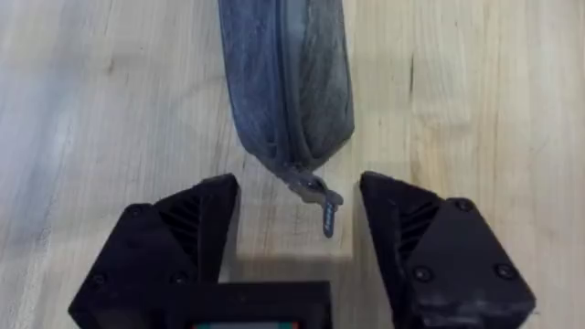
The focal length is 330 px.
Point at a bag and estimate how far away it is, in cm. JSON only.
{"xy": [283, 35], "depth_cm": 14.1}
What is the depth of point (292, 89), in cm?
14.9
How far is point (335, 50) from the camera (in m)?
0.165
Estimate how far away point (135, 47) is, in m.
0.231
